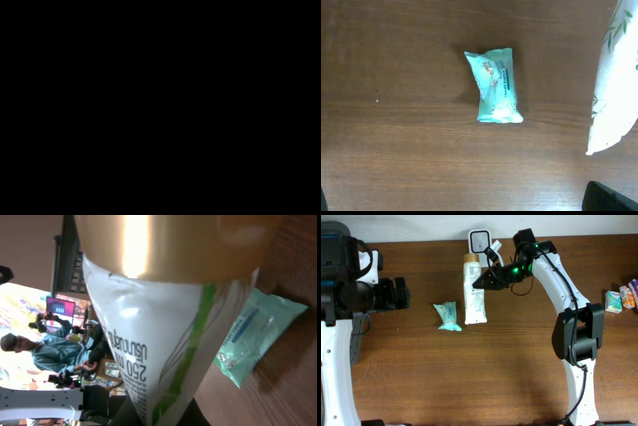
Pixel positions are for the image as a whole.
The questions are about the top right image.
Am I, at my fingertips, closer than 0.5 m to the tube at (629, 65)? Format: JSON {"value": true}
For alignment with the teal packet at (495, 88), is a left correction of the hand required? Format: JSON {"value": false}
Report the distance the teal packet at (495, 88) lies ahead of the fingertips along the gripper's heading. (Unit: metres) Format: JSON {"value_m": 0.297}
